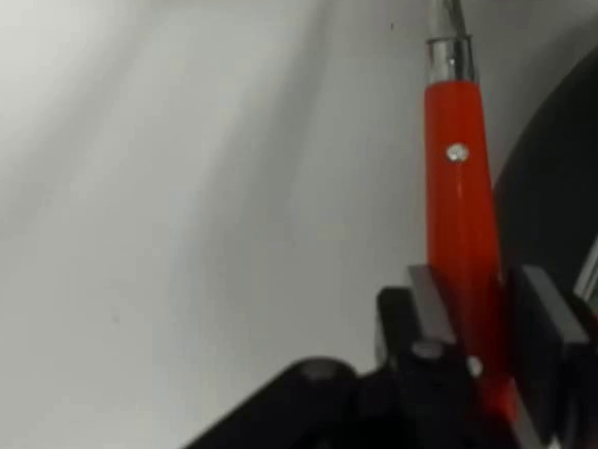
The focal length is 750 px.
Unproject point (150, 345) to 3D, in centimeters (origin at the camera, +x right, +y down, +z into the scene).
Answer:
(-6.0, 4.9, 30.8)

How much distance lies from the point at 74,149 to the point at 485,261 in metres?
0.175

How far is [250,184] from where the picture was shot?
29.3cm

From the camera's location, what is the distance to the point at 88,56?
275 millimetres

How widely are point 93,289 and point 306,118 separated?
107mm

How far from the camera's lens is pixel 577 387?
0.406 ft

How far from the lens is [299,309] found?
309mm

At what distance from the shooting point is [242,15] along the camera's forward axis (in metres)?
0.275

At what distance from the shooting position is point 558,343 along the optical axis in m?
0.134

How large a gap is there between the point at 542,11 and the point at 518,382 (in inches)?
6.88

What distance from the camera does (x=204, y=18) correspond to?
0.899 ft

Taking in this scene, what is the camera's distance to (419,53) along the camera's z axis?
283mm

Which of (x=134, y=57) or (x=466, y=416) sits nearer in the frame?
(x=466, y=416)

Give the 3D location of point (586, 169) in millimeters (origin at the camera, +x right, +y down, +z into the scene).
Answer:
(87, -17, 224)

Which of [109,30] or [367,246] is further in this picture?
[367,246]

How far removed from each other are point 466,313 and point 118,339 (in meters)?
0.183

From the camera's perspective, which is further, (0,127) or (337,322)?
(337,322)

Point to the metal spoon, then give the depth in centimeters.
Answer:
[458,180], 17.3 centimeters
